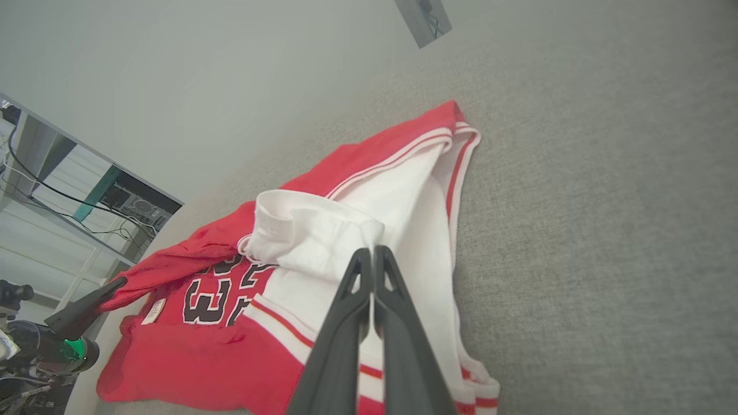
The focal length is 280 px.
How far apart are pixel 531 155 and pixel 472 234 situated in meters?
0.05

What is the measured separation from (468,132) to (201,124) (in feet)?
2.78

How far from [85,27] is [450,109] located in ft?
3.02

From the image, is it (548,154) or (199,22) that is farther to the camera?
(199,22)

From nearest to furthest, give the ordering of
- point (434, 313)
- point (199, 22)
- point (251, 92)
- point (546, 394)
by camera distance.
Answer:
point (546, 394) → point (434, 313) → point (199, 22) → point (251, 92)

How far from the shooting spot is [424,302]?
127mm

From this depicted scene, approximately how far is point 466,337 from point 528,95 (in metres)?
0.15

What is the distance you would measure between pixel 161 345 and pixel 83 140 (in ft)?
3.32

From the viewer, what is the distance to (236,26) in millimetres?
593

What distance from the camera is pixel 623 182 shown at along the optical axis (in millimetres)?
117

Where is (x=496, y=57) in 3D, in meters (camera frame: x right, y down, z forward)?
(0.100, -0.134, 0.223)

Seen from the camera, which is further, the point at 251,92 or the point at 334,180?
the point at 251,92

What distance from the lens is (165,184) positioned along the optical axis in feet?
3.32

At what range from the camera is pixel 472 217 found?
0.495 ft

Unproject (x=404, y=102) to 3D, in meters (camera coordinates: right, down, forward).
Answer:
(0.033, -0.120, 0.274)

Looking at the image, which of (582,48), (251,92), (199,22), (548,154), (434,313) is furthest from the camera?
(251,92)

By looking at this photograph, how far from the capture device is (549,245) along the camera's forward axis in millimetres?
122

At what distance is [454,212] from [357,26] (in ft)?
1.88

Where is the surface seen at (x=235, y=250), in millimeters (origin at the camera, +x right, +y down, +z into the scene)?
(-115, 19, 245)

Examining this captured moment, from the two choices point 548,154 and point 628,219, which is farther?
point 548,154

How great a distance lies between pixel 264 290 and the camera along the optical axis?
202 millimetres

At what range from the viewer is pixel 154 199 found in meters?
1.30

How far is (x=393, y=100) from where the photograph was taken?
29.2 cm
